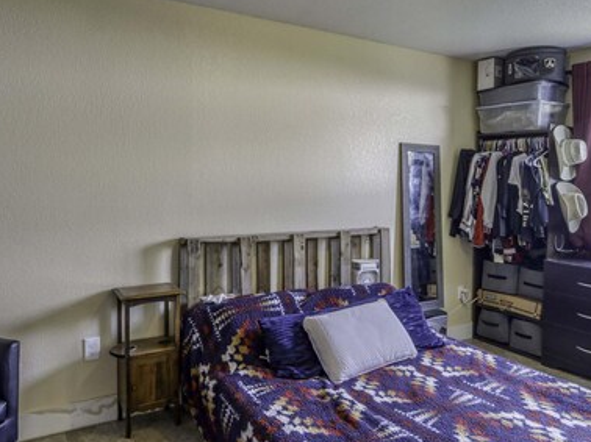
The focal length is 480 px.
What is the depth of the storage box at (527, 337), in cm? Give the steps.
Endpoints: (525, 319), (525, 355)
Physical size ~ 28.3 cm
Apparent size = 355 - 319 = 36 px
Distance = focal length * physical size / apparent size = 480 * 28.3 / 36 = 377.3 cm
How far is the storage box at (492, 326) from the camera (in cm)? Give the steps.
Endpoints: (492, 310), (492, 342)
Physical size ~ 27.5 cm
Apparent size = 342 - 310 = 32 px
Distance = focal length * physical size / apparent size = 480 * 27.5 / 32 = 412.5 cm
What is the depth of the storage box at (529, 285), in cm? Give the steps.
Endpoints: (531, 268), (531, 299)
Physical size ~ 25.2 cm
Apparent size = 299 - 268 = 31 px
Distance = focal length * physical size / apparent size = 480 * 25.2 / 31 = 390.2 cm
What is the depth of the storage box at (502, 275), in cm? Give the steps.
Endpoints: (480, 277), (518, 277)
Physical size ~ 32.3 cm
Apparent size = 518 - 480 = 38 px
Distance = focal length * physical size / apparent size = 480 * 32.3 / 38 = 408.0 cm
